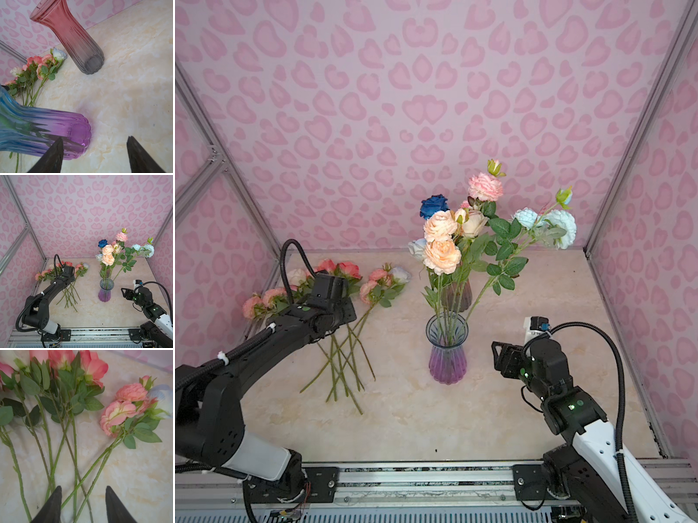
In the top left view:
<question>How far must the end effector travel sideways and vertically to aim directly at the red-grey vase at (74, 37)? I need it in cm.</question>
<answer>5.1 cm left, then 8.1 cm up</answer>
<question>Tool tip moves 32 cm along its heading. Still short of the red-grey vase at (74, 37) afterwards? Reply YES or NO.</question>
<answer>NO</answer>
